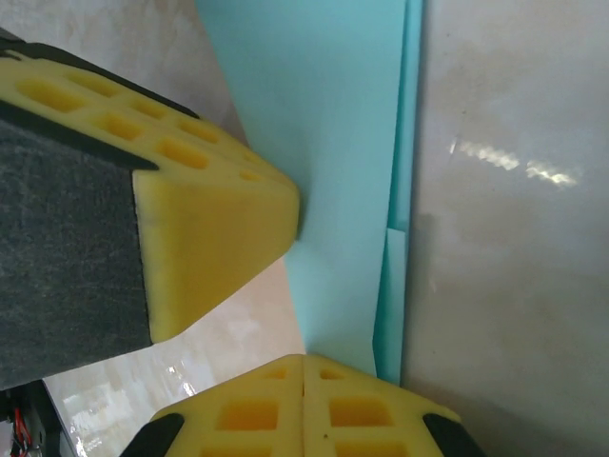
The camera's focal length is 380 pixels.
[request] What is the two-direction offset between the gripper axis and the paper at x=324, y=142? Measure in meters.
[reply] 0.004 m to the right; 0.055 m up.
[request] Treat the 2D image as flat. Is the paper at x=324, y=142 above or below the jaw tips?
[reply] Above.
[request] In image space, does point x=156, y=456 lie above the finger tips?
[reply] No.
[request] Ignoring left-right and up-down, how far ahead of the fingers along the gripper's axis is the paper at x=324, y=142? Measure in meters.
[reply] 0.012 m.
